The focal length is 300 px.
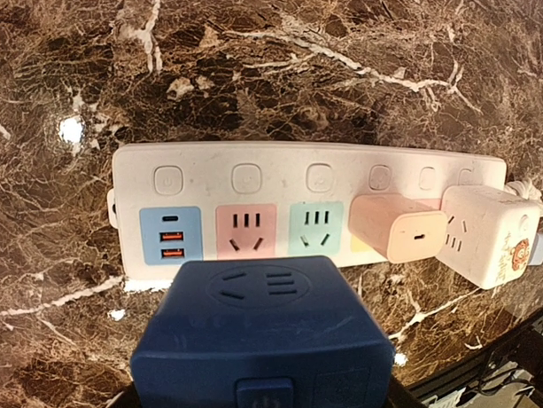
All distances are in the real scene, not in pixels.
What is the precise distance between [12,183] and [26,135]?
3.5 cm

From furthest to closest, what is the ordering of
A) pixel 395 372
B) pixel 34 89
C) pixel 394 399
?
pixel 395 372, pixel 34 89, pixel 394 399

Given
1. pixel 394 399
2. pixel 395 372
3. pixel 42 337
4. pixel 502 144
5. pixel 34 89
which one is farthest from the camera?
pixel 395 372

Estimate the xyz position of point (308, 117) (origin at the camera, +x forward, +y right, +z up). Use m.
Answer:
(0.192, 0.024, 0.056)

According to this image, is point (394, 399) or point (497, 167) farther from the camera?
point (497, 167)

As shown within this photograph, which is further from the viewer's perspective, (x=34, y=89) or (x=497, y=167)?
(x=497, y=167)

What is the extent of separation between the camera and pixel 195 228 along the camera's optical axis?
0.531 ft

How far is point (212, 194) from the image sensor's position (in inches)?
6.28

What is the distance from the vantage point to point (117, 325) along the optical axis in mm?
197

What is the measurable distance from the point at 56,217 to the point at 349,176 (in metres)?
0.192

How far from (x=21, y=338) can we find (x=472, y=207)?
36.0 cm

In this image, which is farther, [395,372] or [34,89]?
[395,372]

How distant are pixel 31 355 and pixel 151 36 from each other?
274 millimetres

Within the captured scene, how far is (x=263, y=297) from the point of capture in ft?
0.261

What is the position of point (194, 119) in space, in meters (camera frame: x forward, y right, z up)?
(0.176, -0.047, 0.051)

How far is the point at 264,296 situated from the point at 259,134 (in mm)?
128

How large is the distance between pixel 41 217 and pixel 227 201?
0.133 meters

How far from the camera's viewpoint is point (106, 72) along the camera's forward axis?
15.5 cm

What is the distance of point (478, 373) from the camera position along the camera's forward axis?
0.353 m

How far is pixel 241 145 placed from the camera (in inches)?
6.21

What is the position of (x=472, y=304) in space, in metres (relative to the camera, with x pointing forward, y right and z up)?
(0.291, 0.238, -0.117)

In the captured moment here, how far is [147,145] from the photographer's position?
0.481 ft

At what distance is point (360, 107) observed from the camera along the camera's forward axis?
0.652 ft
